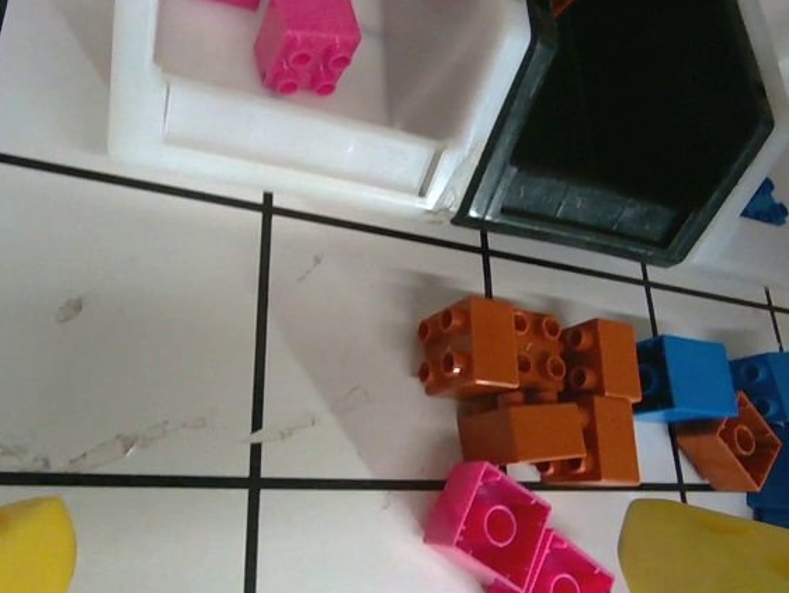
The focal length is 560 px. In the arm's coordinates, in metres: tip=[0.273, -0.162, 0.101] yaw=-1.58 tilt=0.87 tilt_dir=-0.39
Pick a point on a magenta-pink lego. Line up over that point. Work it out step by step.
Magenta-pink lego: at (309, 33)
Going straight down, the gripper lands at: (222, 519)
Error right in the picture ≈ 0.011 m
Error up in the picture ≈ 0.165 m
Picture right, in the arm's axes = (cos(yaw), sin(yaw)) = (cos(-1.58), sin(-1.58)) = (-0.009, -1.000)
Picture up, in the arm's axes = (-sin(yaw), cos(yaw)) = (1.000, -0.009)
Move = error right × picture right + error up × picture up = 0.011 × (-0.009, -1.000) + 0.165 × (1.000, -0.009) = (0.165, -0.012) m
Target = tip + move = (0.273, -0.162) + (0.165, -0.012) = (0.438, -0.174) m
Distance to move = √(0.165² + (-0.012)²) = 0.165 m
Lined up to begin with (within 0.02 m)? 0.165 ≥ 0.02, so no
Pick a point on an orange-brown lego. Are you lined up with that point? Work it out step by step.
Orange-brown lego: at (734, 450)
Going straight down, the gripper lands at: (222, 519)
Error right in the picture ≈ 0.219 m
Error up in the picture ≈ 0.028 m
Picture right, in the arm's axes = (cos(yaw), sin(yaw)) = (cos(-1.58), sin(-1.58)) = (-0.009, -1.000)
Picture up, in the arm's axes = (-sin(yaw), cos(yaw)) = (1.000, -0.009)
Move = error right × picture right + error up × picture up = 0.219 × (-0.009, -1.000) + 0.028 × (1.000, -0.009) = (0.026, -0.219) m
Target = tip + move = (0.273, -0.162) + (0.026, -0.219) = (0.299, -0.381) m
Distance to move = √(0.026² + (-0.219)²) = 0.221 m
Lined up (within 0.02 m)? 0.221 ≥ 0.02, so no
